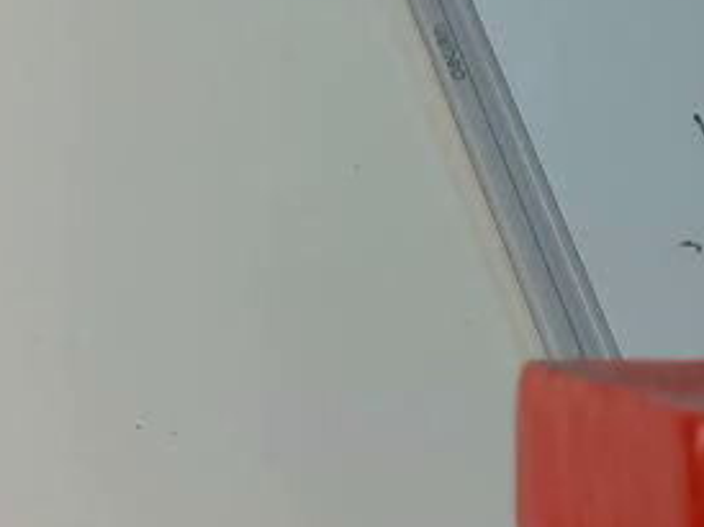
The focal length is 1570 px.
Q: How far away does the point at (697,276) sit from the point where this was shot?
(a) 45.9 centimetres (b) 24.6 centimetres
A: (a)
Q: I want to know how far the point at (666,278) is from the camera.
(a) 12.8 centimetres (b) 45.8 centimetres (c) 86.5 centimetres (d) 24.2 centimetres
A: (b)
Q: Need to know how much deeper the point at (461,39) is than the point at (91,404).
(a) 26.6 centimetres (b) 6.7 centimetres (c) 13.3 centimetres
A: (b)
Q: At what distance from the camera does the point at (553,127) appear?
(a) 76.5 centimetres (b) 30.1 centimetres (c) 121.8 centimetres (d) 48.0 centimetres
A: (d)
Q: What depth does the camera see the point at (57,129) at?
(a) 46.9 centimetres (b) 160.0 centimetres (c) 86.7 centimetres
A: (a)
Q: The point at (697,338) is how far from the camera?
(a) 74.9 centimetres (b) 44.9 centimetres
A: (b)
